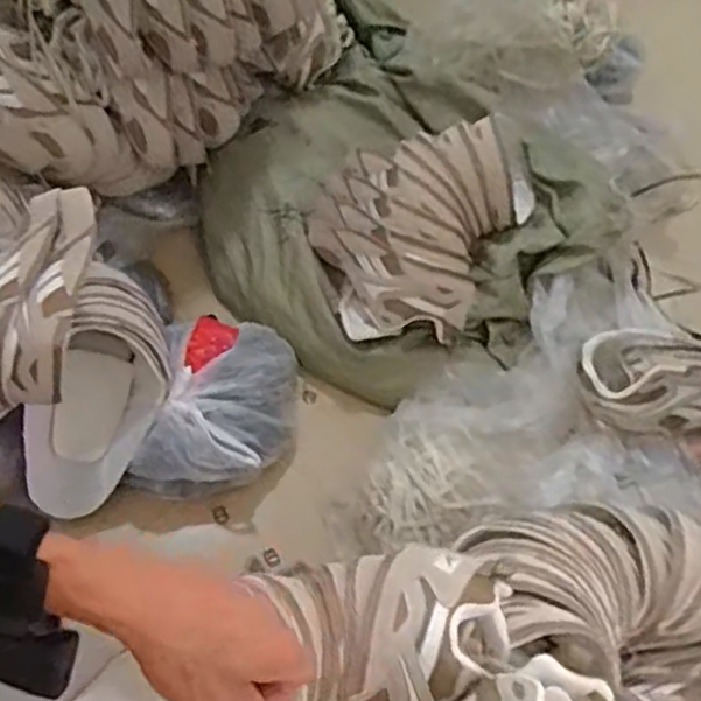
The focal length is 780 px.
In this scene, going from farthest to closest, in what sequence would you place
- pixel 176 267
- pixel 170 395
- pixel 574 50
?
pixel 574 50
pixel 176 267
pixel 170 395

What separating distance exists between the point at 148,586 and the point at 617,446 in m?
0.924

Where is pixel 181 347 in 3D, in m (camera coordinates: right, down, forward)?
(-0.233, -0.004, 1.053)

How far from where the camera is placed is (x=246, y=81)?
1318mm

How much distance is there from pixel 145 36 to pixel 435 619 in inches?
32.54

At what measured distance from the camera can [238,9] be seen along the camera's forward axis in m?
1.124

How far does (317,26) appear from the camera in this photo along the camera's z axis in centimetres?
140.2

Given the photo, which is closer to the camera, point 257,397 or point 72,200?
point 72,200

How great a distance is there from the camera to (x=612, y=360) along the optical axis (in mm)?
1180

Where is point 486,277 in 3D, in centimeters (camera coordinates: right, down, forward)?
(18.3, -10.0, 116.3)

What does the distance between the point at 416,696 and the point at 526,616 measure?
16.3cm

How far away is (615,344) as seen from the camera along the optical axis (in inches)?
46.51

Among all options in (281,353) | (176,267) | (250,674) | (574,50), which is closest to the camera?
(250,674)

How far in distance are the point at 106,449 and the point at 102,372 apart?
0.101m

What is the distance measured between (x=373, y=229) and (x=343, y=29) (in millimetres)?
556

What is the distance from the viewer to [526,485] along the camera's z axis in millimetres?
1055

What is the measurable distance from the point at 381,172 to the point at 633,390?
18.02 inches

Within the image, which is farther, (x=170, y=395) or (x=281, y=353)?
(x=281, y=353)

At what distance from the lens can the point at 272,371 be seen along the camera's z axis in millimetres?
1087

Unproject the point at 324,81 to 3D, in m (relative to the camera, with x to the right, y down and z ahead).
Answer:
(-0.056, -0.491, 1.493)

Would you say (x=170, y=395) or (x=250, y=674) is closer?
(x=250, y=674)

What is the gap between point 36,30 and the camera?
3.732 ft

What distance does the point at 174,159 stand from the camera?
1258mm
